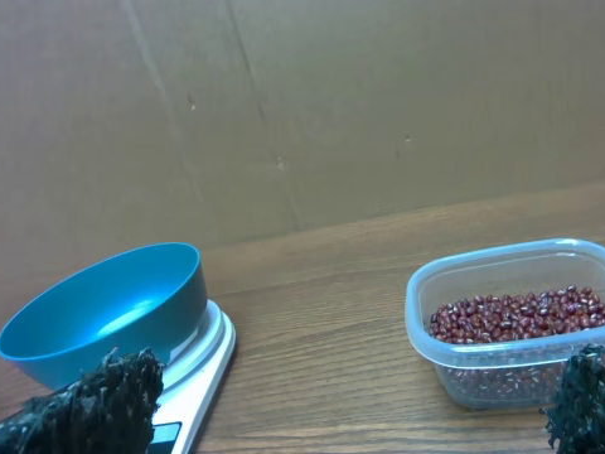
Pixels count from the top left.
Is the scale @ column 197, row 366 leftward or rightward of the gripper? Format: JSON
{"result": "left"}
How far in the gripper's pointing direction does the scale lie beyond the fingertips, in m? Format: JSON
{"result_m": 0.203}
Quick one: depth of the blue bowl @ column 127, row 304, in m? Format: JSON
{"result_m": 0.433}
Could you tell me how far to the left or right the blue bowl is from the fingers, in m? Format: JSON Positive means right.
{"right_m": -0.253}
